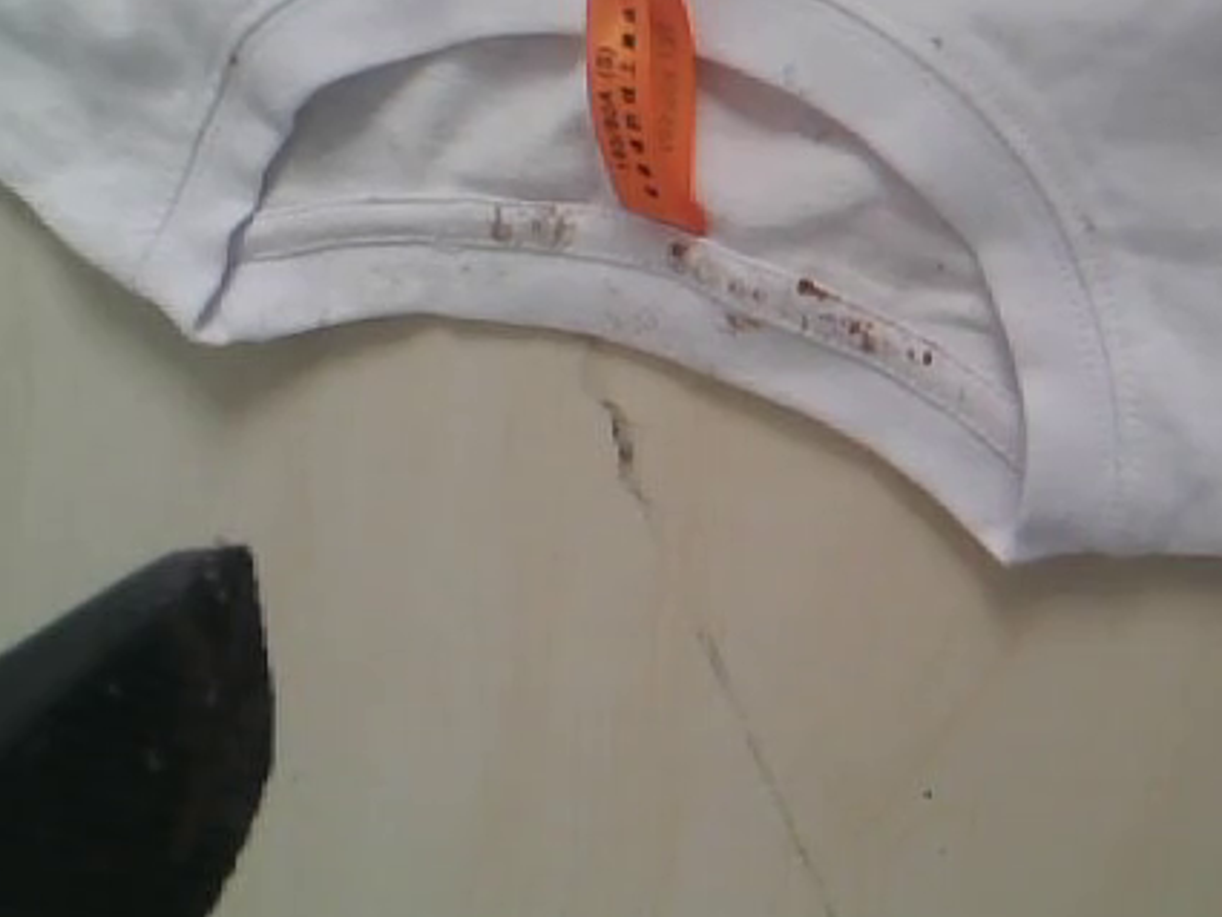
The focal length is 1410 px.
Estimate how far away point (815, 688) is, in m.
0.280
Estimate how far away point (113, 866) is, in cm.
9.6
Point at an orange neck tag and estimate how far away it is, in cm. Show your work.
Location: (639, 30)
Opposite edges: (586, 44), (693, 42)
Size in pixels = sqrt((693 - 586)**2 + (44 - 42)**2) = 107 px
Actual size ~ 1.9 cm
Depth = focal length * actual size / size in pixels = 1410 * 1.9 / 107 = 25.0 cm
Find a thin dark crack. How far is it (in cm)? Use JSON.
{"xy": [711, 648], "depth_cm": 28.5}
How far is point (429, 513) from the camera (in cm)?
29.6
